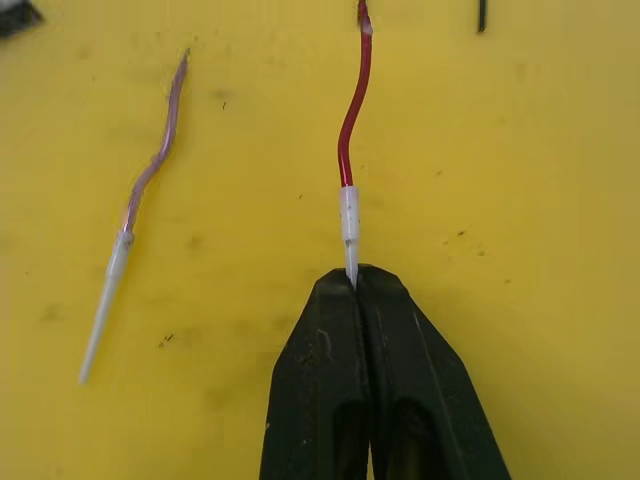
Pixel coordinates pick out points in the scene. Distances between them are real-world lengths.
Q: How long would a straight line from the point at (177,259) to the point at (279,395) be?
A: approx. 0.071 metres
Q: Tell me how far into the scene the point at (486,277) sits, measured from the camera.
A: approx. 0.119 metres
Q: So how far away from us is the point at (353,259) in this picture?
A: approx. 0.097 metres
